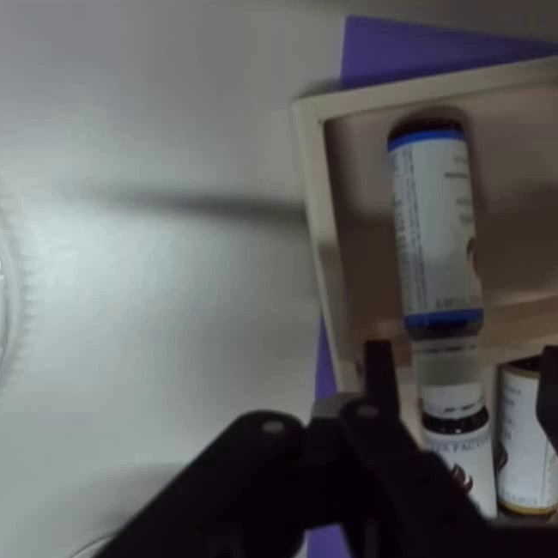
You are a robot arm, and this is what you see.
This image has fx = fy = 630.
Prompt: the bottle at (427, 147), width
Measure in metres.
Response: 0.025 m wide.

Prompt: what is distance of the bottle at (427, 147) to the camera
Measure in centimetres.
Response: It's roughly 19.6 cm from the lens.

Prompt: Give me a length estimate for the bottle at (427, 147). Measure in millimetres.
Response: close to 69 mm

